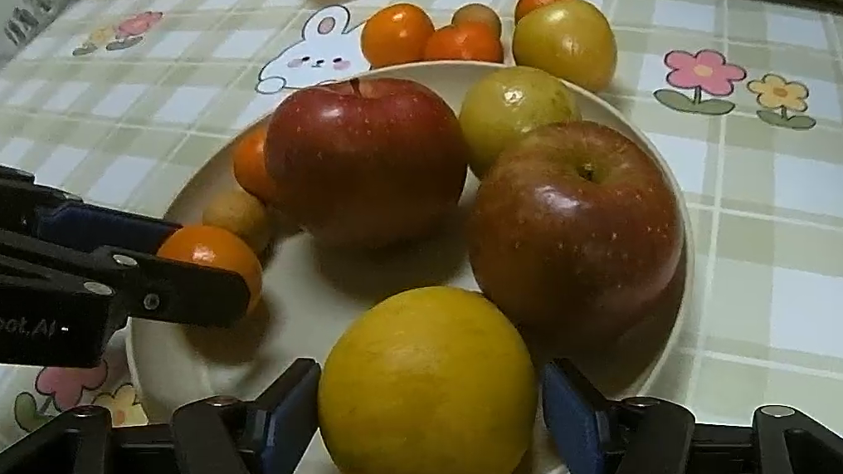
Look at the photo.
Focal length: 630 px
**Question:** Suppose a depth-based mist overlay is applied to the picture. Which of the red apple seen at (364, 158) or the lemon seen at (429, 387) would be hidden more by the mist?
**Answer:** the red apple

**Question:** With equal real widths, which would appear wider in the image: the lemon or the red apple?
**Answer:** the lemon

